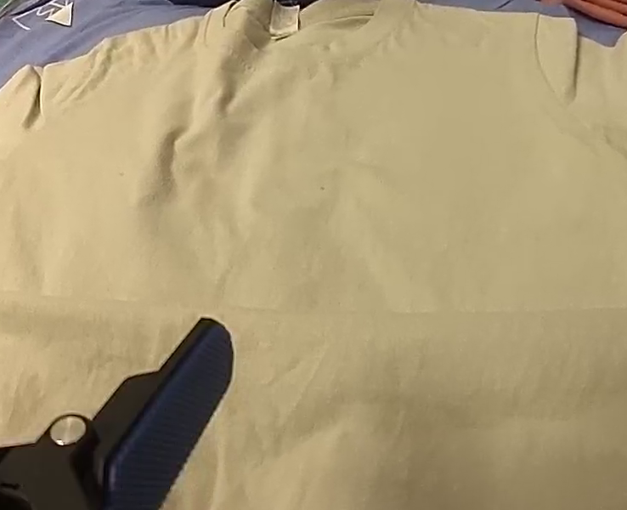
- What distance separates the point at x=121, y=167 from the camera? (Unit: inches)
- 11.6in.
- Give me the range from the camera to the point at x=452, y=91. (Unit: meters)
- 0.298m.
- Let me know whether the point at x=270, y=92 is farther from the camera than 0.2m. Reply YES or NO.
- YES.
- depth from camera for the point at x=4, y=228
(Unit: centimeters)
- 28.3cm.
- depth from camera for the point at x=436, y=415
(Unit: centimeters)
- 17.3cm.
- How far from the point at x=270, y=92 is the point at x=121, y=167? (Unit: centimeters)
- 10.6cm.
